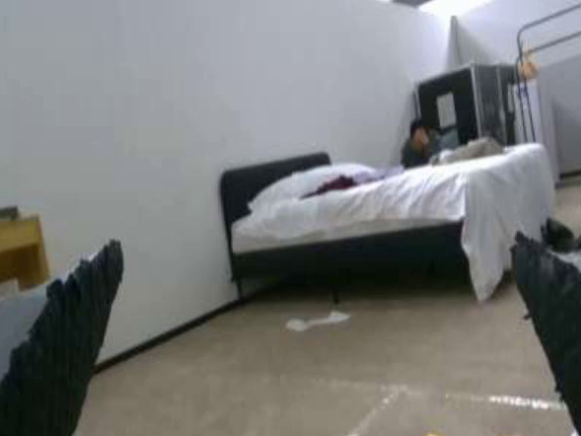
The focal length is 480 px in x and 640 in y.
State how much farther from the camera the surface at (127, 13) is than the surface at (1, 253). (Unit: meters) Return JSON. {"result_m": 1.02}
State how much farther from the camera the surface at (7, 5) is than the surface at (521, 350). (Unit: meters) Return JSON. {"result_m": 0.96}
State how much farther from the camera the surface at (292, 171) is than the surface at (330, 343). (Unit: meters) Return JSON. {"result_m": 1.97}
